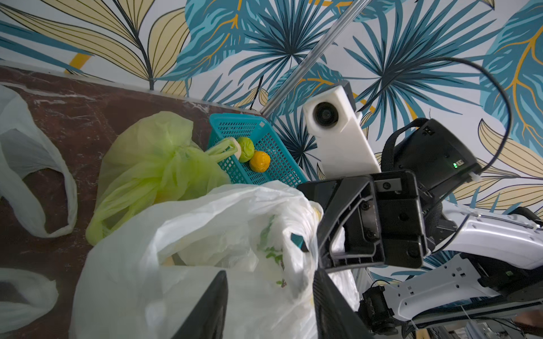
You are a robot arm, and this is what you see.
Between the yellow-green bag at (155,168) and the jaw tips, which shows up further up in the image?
The yellow-green bag at (155,168).
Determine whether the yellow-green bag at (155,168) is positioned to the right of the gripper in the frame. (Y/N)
N.
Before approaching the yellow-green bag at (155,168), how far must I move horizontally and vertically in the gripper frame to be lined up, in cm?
15.8 cm to the left and 3.0 cm down.
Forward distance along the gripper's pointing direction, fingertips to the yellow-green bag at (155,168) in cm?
Approximately 17.0 cm.
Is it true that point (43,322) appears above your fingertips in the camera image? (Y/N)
N.
